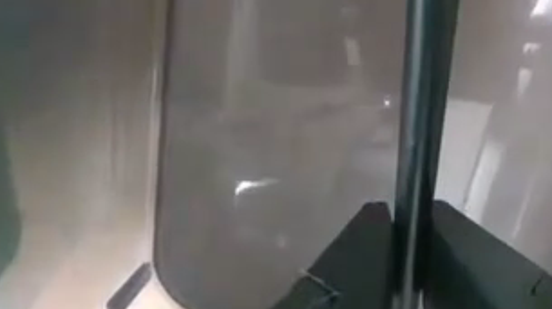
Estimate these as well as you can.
i need the depth for the thin dark brush near column 424, row 62
Tell me briefly.
=> Estimated at 0.079 meters.
Compare the depth of point column 527, row 154 and point column 165, row 152. Which is farther? Tell me briefly.
=> The more distant is point column 165, row 152.
Is it point column 13, row 96 or point column 266, row 105 that's closer to the camera? Tell me briefly.
=> It looks like point column 13, row 96 is nearer.
Estimate the real-world distance between the thin dark brush near column 424, row 62 and point column 266, row 105. Tell me briefly.
=> They're about 0.085 meters apart.
Guess how far point column 87, row 56 is from the lens. Tell me briefly.
=> The camera is 0.132 meters from point column 87, row 56.
camera to point column 382, row 103 distance pls
Tell me briefly.
=> The camera is 0.152 meters from point column 382, row 103.
For this image, determine the depth of point column 69, row 78. Tell me briefly.
=> The depth is 0.129 meters.
